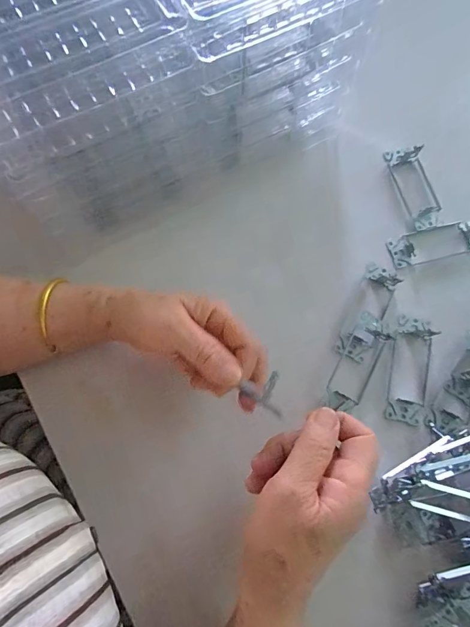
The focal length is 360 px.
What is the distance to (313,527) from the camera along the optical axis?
0.221 m

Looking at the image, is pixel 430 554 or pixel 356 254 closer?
pixel 430 554

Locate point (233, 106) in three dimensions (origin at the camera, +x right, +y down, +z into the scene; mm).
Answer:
(-1, -180, 318)

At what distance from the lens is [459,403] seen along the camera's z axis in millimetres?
349

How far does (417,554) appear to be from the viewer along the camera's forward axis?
30.6 centimetres

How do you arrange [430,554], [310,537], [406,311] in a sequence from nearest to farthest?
[310,537] < [430,554] < [406,311]

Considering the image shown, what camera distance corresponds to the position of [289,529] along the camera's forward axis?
0.729 ft

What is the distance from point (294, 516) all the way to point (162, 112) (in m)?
0.307

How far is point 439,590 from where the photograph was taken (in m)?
0.291

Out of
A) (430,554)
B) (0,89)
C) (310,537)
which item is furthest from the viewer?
(430,554)

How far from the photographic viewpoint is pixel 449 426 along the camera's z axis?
34.3 centimetres

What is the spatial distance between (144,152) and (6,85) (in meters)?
0.103

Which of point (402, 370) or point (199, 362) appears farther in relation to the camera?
point (402, 370)

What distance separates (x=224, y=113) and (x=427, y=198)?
0.242m

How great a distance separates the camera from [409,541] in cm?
31.3

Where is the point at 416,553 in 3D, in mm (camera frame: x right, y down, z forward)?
(153, 203, 307)

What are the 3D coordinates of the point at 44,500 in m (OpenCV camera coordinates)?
(-0.125, 0.122, 0.237)

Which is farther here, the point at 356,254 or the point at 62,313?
the point at 356,254

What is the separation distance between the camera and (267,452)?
273mm

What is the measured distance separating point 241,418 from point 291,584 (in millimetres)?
126

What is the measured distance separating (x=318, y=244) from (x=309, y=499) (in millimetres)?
246

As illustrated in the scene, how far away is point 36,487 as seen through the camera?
239 millimetres

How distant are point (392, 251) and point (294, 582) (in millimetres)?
313
